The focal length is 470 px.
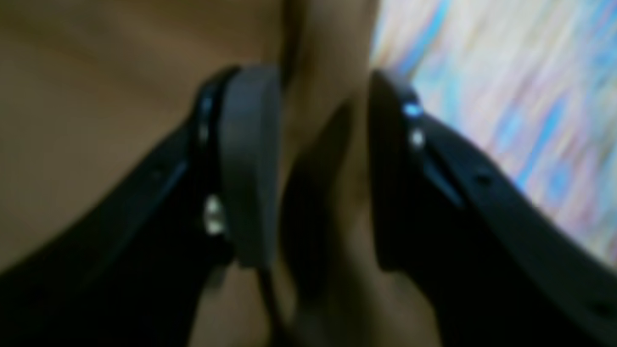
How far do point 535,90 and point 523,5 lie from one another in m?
0.04

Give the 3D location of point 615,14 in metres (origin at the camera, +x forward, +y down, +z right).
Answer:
(0.263, -0.093, 0.181)

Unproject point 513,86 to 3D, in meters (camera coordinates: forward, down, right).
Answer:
(0.229, -0.044, 0.103)

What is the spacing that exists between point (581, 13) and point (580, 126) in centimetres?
6.6

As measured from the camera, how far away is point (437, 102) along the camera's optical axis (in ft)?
0.69

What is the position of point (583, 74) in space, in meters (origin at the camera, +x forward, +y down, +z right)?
(0.250, -0.055, 0.151)

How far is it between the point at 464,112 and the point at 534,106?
45 mm

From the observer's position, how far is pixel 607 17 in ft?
0.85

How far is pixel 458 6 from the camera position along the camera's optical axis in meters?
0.22

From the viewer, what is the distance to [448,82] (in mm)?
214

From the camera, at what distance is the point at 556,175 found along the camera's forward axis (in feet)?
0.78

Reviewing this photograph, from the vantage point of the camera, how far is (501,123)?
8.87 inches

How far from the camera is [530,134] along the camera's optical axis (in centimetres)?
23.2

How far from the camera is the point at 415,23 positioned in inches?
8.15

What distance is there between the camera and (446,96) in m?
0.21
